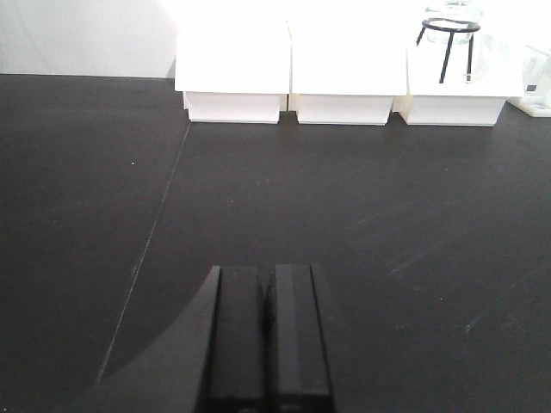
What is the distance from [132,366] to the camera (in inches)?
2.85

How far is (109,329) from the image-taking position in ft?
0.995

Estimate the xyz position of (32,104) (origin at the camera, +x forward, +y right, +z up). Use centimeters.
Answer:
(66.6, -36.4, 13.0)

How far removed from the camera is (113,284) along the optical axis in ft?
1.115

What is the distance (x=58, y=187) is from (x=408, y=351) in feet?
1.247

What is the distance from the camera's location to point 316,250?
382mm

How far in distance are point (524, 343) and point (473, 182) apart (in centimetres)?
23.2

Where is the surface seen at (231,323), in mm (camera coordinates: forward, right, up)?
(90, -7, -29)

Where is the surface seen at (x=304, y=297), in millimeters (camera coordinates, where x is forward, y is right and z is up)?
(96, 9, -25)

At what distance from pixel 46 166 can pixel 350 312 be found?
1.272ft

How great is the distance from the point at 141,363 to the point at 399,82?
0.585 m

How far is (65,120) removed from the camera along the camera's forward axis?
0.617 m

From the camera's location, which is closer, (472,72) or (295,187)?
(295,187)

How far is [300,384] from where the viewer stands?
72 mm

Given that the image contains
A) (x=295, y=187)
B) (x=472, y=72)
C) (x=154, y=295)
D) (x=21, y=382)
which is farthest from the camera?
(x=472, y=72)

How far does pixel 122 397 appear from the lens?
63 millimetres

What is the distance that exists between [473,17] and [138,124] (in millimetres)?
505

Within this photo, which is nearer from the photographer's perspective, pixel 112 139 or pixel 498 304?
pixel 498 304

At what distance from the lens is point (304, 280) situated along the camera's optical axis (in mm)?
102

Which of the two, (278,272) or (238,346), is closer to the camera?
(238,346)

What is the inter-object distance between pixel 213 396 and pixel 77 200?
41.4 cm

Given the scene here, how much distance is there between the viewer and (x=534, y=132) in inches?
24.55

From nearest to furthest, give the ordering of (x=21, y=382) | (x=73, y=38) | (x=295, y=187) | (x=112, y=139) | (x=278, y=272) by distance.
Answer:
(x=278, y=272), (x=21, y=382), (x=295, y=187), (x=112, y=139), (x=73, y=38)
